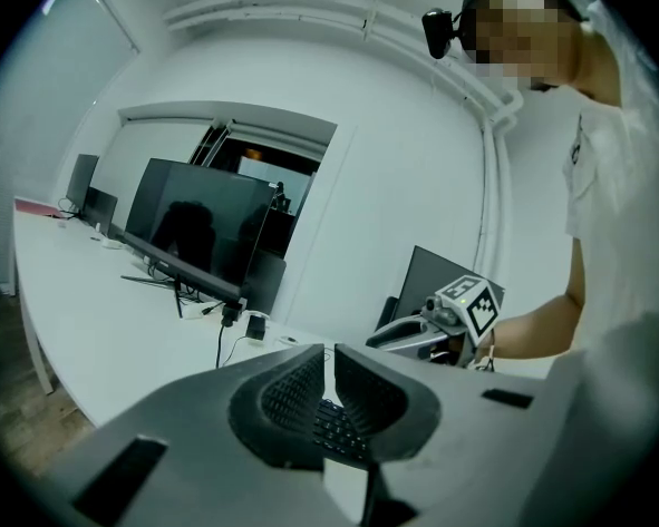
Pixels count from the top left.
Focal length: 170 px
Tell me if the surface at 299,225 is farther away than the surface at 290,146. Reply YES or NO.
NO

Of the surface at 213,155 and the surface at 310,401, which lies nearer to the camera?
the surface at 310,401

I'd like the distance from the camera to the surface at 333,267.
30.0 inches

Check whether the distance from the camera to the surface at 357,371 exceeds 2 inches. Reply YES or NO.
YES

Let me know the depth of the surface at 471,341.
6.8 inches

